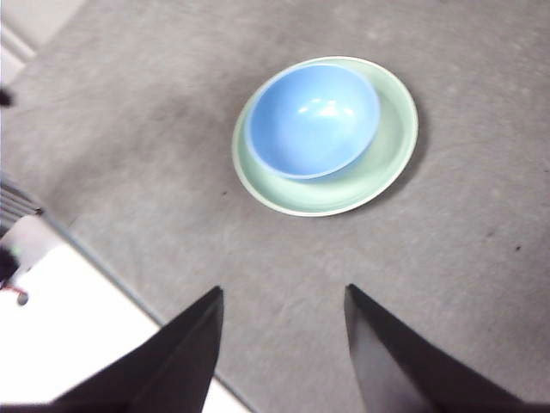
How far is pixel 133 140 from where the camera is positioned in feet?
1.738

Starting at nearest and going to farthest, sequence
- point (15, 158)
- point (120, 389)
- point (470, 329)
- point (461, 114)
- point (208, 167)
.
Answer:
point (120, 389)
point (470, 329)
point (461, 114)
point (208, 167)
point (15, 158)

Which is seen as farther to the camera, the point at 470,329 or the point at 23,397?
the point at 23,397

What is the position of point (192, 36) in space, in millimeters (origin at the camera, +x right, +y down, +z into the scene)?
(-133, -252, 581)

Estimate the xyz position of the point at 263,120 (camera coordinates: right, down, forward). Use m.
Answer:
(-0.021, -0.093, 0.428)

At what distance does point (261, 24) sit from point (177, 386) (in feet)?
1.813

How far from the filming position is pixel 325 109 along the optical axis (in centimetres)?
44.2

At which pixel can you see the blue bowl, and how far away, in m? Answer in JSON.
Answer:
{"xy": [311, 119], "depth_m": 0.446}

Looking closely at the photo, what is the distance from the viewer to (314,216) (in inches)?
16.24

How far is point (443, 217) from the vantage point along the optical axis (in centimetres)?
37.0

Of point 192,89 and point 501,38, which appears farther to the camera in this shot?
point 192,89

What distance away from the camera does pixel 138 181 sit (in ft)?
1.636

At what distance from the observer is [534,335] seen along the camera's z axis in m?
0.314

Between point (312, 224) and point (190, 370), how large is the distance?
323mm

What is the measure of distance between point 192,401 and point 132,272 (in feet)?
1.258

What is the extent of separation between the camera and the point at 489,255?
1.133ft

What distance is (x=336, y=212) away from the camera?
386 mm

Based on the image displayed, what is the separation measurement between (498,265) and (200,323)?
12.68 inches
